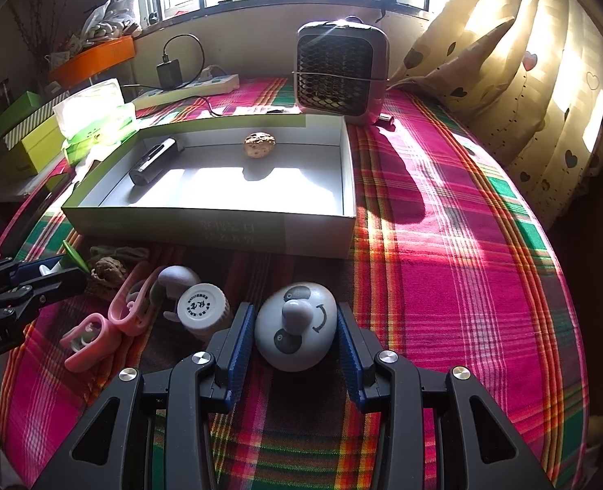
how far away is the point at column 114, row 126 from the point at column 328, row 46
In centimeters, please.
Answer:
~32.7 centimeters.
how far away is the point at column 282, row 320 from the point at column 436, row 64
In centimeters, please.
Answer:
~57.4 centimeters.
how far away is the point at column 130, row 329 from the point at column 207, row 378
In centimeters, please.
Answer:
~7.5 centimeters.
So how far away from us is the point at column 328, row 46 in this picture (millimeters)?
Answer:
~217 millimeters.
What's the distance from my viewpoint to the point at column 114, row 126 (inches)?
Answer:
~10.8 inches.
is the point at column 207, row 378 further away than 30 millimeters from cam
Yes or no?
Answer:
Yes.
